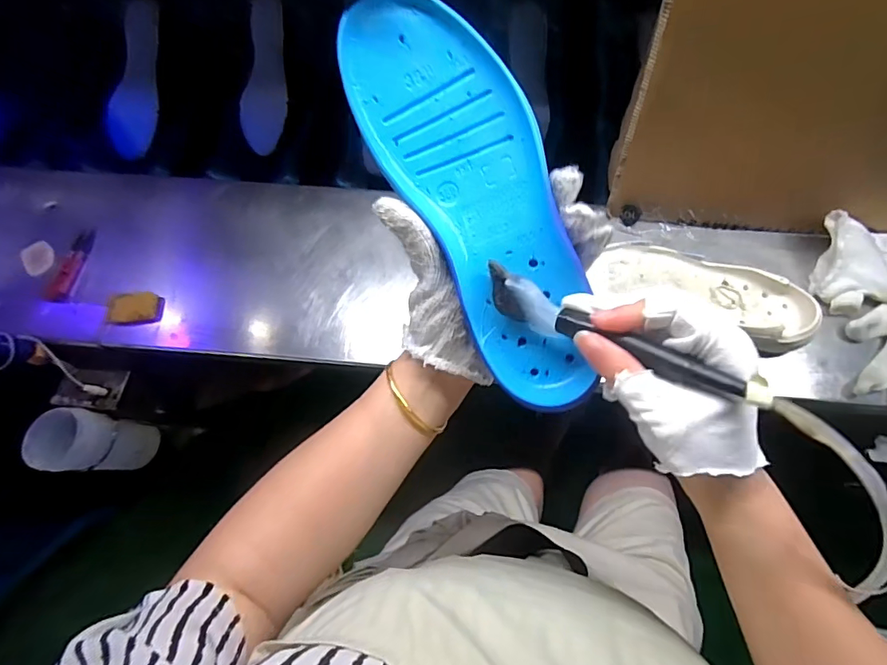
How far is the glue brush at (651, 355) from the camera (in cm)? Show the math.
Edges: (491, 279), (774, 408)
Physical span across the view ≈ 17.1 cm
Span in pixels = √((774 - 491)² + (408 - 279)²) = 311 px
Focal length ≈ 480 px
Depth = focal length × physical span / span in pixels = 480 × 17.1 / 311 = 26.4 cm
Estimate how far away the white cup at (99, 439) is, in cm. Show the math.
Edges: (22, 440), (160, 440)
Physical span across the view ≈ 17.7 cm
Span in pixels = 160 - 22 = 138 px
Depth = focal length × physical span / span in pixels = 480 × 17.7 / 138 = 61.6 cm
